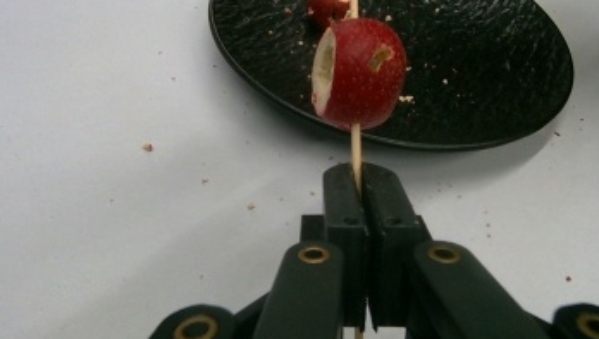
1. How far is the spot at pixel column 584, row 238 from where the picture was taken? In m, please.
0.159
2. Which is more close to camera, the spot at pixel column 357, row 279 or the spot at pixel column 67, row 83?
spot at pixel column 357, row 279
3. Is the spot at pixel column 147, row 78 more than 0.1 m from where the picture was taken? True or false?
true
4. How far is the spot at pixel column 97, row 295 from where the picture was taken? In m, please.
0.133
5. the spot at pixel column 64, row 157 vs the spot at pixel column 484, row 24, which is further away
spot at pixel column 484, row 24
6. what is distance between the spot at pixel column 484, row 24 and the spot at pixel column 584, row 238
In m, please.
0.146
